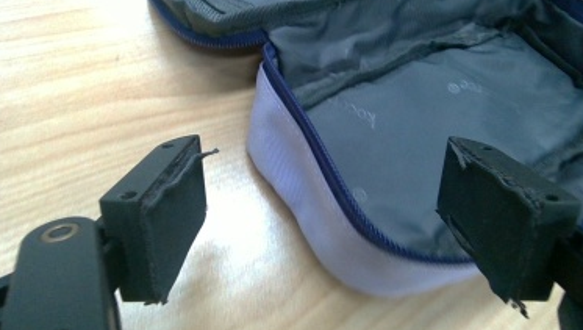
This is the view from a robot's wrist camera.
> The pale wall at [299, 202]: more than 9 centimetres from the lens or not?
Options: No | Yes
Yes
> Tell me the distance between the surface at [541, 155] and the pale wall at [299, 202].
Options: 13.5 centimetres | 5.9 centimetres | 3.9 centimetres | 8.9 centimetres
13.5 centimetres
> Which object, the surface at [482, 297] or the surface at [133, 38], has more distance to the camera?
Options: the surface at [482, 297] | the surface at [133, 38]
the surface at [133, 38]
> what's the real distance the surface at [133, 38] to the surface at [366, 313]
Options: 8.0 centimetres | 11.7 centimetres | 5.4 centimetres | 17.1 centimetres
17.1 centimetres
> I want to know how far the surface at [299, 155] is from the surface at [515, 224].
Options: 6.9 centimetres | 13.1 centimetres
6.9 centimetres
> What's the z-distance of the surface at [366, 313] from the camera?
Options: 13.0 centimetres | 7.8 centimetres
13.0 centimetres
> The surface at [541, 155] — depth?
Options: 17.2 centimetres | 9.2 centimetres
17.2 centimetres
